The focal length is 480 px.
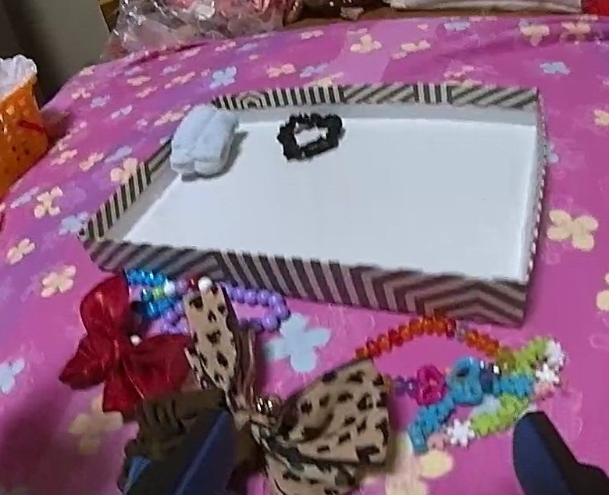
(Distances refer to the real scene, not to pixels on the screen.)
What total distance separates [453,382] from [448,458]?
36mm

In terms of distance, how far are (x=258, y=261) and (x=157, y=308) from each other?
86 millimetres

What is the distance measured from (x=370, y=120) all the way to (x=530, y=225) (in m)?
0.21

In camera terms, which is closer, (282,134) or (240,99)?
(282,134)

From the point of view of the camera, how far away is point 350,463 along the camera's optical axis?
0.593 feet

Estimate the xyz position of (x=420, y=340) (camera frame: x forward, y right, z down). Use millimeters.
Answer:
(243, 61, 49)

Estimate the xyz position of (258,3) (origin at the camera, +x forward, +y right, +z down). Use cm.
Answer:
(90.9, -10.9, -51.1)

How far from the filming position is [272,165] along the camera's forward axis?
41.6cm

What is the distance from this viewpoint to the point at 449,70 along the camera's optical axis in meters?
0.49

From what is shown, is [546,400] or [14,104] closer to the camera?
[546,400]

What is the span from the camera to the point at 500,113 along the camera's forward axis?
37.4 cm

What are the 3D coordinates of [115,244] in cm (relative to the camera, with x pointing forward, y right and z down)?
(33.0, -13.8, -0.4)

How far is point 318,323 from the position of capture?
10.70 inches

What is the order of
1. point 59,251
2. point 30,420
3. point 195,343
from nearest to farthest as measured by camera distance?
point 195,343
point 30,420
point 59,251

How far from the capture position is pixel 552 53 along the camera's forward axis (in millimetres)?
487

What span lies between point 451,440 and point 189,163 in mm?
323

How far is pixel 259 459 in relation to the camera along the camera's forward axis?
20.9 cm

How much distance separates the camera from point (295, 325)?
0.28 metres

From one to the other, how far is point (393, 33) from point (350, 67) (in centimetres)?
12.4

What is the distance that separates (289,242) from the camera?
0.33 metres

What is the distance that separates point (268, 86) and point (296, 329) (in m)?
0.40

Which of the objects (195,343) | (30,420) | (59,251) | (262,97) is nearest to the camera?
(195,343)

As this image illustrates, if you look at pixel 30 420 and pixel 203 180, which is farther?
pixel 203 180
